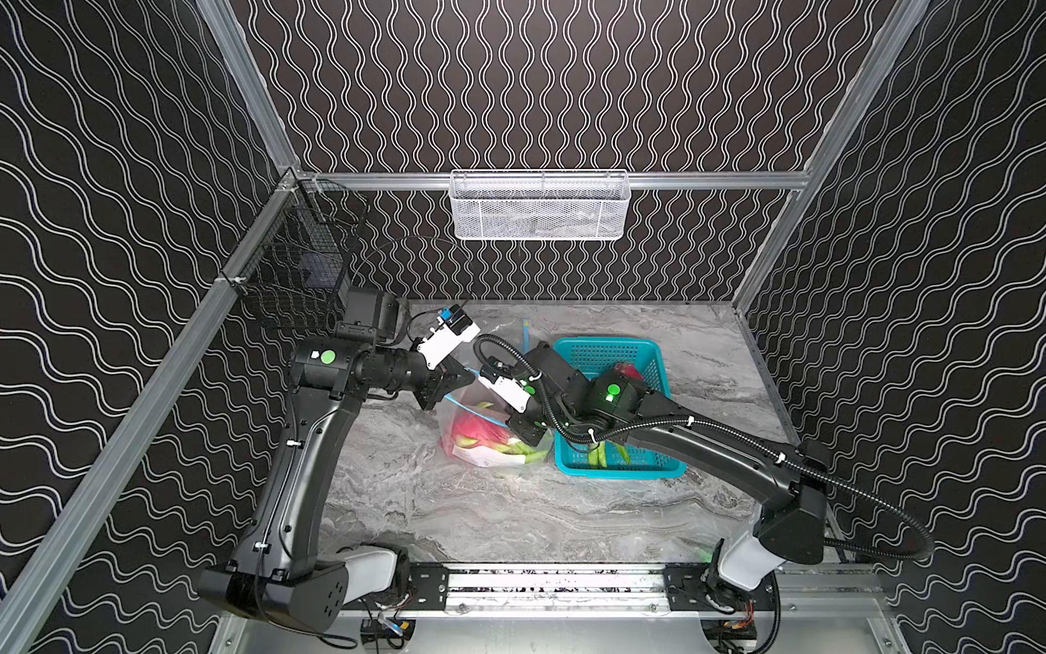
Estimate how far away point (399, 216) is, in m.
1.058
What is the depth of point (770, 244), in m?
1.078
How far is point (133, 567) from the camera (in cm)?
56.7
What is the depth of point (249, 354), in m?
0.802
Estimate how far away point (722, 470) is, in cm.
44.7
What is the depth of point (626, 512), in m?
0.850
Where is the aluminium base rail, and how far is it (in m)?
(506, 591), 0.771 m
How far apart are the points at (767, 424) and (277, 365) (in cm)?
114.7
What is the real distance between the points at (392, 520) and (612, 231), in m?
0.785
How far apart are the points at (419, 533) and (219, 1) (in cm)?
102.5
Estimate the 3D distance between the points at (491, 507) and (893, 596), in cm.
75.3
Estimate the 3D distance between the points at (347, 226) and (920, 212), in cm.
120.6
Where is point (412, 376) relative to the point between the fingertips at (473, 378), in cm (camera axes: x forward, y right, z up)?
-10.6, -6.9, 1.2
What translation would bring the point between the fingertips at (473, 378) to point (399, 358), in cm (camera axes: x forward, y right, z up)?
-11.6, -8.5, 3.7
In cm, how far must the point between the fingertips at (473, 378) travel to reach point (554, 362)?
18.9
